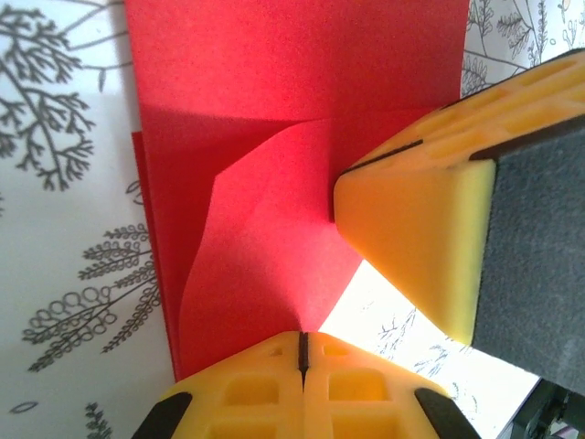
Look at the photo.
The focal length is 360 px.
The z-distance from the camera to the surface at column 449, row 111 is 9.1 centimetres.
A straight line from the surface at column 449, row 111 to the surface at column 190, row 138 would be 6.6 centimetres long.
The surface at column 186, row 358 has a depth from the camera of 7.3 centimetres.
Relative to the camera, the surface at column 200, row 176 sits at a depth of 6.5 centimetres.
Relative to the camera, the surface at column 295, row 148 sits at a depth of 7.7 centimetres.
Judging by eye, the surface at column 120, row 349 is 6.5 centimetres from the camera.
The surface at column 223, row 82 and the surface at column 186, row 358 are 5.4 centimetres apart.
